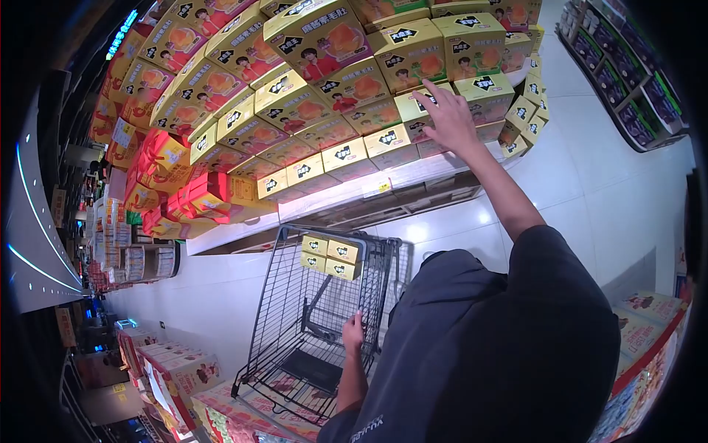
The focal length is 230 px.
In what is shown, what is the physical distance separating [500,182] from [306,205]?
61.2 centimetres

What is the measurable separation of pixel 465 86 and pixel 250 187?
676 mm

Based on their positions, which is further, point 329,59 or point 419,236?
point 419,236

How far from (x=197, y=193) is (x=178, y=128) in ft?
0.677

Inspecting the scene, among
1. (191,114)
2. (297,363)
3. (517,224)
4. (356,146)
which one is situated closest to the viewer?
(517,224)

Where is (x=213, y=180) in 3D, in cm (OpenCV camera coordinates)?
(-41.0, -13.0, 54.9)

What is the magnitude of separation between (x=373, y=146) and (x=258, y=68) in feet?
1.146

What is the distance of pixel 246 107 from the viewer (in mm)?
393

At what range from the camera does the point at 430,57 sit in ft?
1.041

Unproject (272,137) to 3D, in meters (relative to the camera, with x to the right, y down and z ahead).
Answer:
(-0.197, -0.207, 0.480)

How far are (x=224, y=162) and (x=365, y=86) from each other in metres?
0.416

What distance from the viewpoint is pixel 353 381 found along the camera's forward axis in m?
0.448

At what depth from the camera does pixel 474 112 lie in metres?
0.402

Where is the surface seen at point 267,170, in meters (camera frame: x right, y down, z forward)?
(-0.273, -0.170, 0.647)

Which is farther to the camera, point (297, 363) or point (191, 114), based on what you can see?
point (297, 363)

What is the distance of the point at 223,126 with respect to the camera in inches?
16.42

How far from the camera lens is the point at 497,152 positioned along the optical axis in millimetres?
562

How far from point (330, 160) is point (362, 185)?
14.6 centimetres

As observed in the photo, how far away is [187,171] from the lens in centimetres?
56.2

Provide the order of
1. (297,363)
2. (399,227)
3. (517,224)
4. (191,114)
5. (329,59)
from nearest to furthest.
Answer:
(329,59) < (517,224) < (191,114) < (297,363) < (399,227)

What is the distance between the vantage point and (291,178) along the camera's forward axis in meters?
0.645

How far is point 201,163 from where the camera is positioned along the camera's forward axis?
1.558 ft
